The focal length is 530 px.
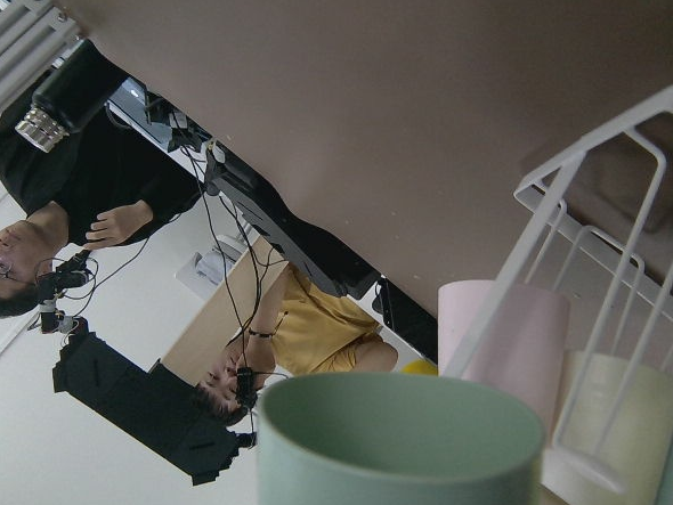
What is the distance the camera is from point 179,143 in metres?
0.932

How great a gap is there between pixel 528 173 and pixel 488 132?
0.126ft

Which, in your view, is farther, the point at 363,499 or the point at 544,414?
the point at 544,414

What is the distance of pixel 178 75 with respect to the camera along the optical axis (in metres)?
0.554

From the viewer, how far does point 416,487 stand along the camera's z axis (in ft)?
0.379

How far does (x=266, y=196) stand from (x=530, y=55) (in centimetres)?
46.7

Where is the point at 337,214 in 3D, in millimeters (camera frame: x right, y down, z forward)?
(1, -44, 618)

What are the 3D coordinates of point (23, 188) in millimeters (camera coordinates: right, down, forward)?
(-902, -184, 1538)

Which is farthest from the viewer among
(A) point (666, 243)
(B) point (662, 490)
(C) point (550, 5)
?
(A) point (666, 243)

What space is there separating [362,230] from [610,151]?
0.351 meters

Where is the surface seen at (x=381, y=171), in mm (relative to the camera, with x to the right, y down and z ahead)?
(39, -71, 462)

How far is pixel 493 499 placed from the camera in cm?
12.1

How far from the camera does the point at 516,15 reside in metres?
0.246

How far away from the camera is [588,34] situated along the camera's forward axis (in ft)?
0.761

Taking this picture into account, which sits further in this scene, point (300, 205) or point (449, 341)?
point (300, 205)

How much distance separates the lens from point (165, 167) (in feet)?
4.963

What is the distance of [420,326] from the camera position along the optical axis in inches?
28.41

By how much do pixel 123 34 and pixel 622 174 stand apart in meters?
0.495

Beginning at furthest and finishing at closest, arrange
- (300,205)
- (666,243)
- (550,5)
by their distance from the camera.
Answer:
(300,205), (666,243), (550,5)

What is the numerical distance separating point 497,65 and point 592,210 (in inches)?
4.60

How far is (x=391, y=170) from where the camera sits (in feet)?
1.471

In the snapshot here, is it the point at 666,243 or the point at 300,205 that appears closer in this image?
the point at 666,243

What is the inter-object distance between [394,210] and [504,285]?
25.0 centimetres
